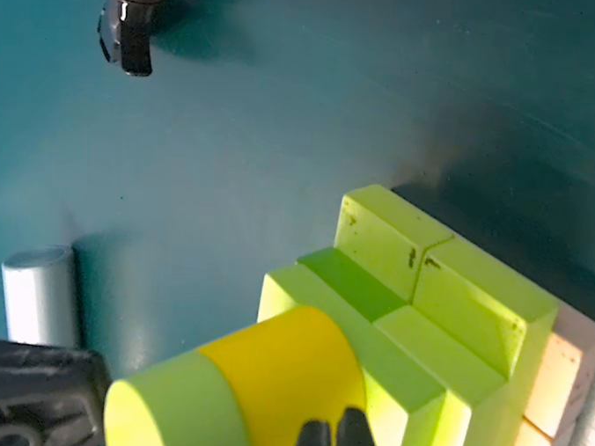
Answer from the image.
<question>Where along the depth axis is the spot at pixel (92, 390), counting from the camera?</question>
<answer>12.1 centimetres.</answer>
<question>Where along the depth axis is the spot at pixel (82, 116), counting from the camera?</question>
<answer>40.1 centimetres.</answer>
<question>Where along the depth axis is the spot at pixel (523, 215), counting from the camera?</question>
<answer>15.8 centimetres.</answer>
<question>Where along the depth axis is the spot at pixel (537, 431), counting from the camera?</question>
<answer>15.5 centimetres.</answer>
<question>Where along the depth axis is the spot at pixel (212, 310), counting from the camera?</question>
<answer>30.5 centimetres.</answer>
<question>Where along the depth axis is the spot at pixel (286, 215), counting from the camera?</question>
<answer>24.2 centimetres.</answer>
